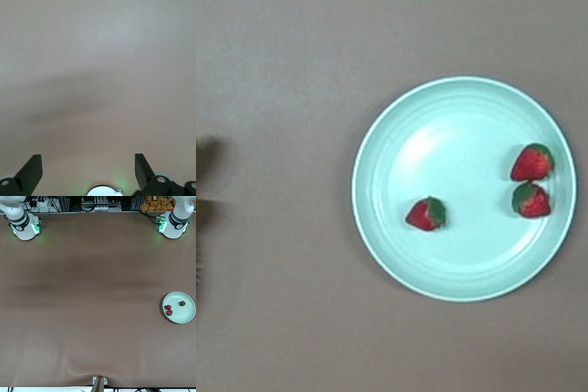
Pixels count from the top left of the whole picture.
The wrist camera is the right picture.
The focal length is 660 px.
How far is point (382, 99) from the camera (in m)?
0.600
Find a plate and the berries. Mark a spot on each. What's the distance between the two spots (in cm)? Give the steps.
Plate: at (454, 134), depth ≈ 59.5 cm
Berries: at (427, 212), depth ≈ 58.0 cm
Gap in the image plane ≈ 7.6 cm
Depth gap = 59.5 - 58.0 = 1.5 cm
Straight-line distance = sqrt(gap in the image plane^2 + depth gap^2) = sqrt(7.6^2 + 1.5^2) = 7.7 cm
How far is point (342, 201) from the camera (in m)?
0.619
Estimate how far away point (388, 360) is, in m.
0.643
